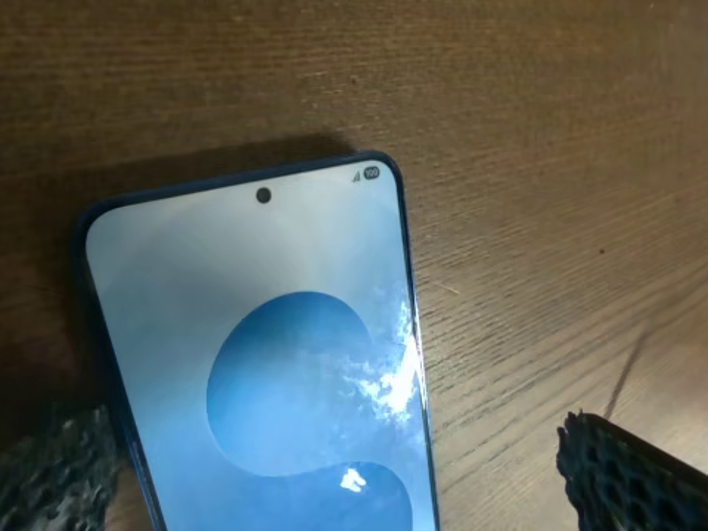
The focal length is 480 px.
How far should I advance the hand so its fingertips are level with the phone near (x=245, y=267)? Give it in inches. 0.7 inches.
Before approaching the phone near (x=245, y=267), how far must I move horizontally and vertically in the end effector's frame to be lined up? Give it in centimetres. Left: 2.0 centimetres, up: 2.9 centimetres.
